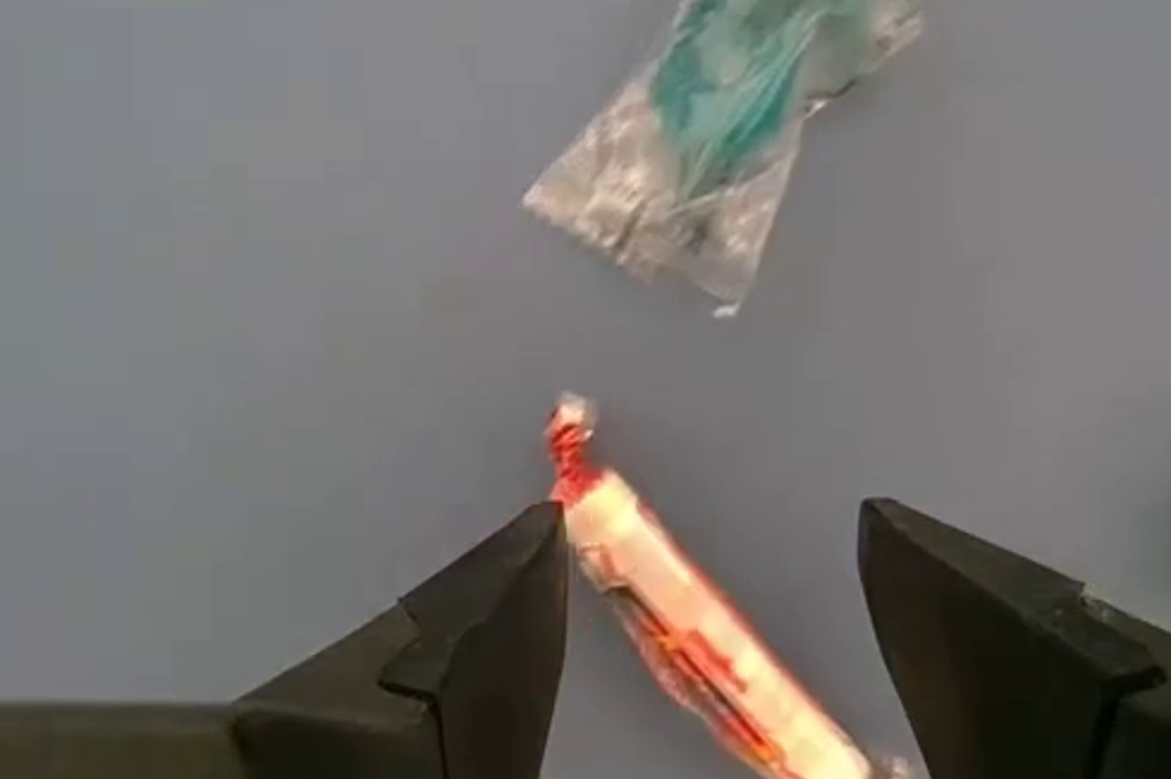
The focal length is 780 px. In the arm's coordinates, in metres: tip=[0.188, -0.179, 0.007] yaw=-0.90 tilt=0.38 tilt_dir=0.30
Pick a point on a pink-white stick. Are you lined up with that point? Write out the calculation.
Pink-white stick: pixel (703, 651)
Going straight down, the gripper lands at: (689, 526)
Gap right in the picture ≈ 0.000 m
Gap up in the picture ≈ -0.018 m
Picture right, in the arm's axes = (cos(yaw), sin(yaw)) = (cos(-0.90), sin(-0.90)) = (0.622, -0.783)
Picture up, in the arm's axes = (-sin(yaw), cos(yaw)) = (0.783, 0.622)
Move = gap right * picture right + gap up * picture up = 0.000 * (0.622, -0.783) + (-0.018) * (0.783, 0.622) = (-0.014, -0.011) m
Goal = tip + move = (0.188, -0.179) + (-0.014, -0.011) = (0.174, -0.190) m
Distance to move = sqrt((-0.014)^2 + (-0.011)^2) = 0.018 m
Lined up (within 0.02 m)? 0.018 < 0.02, so yes
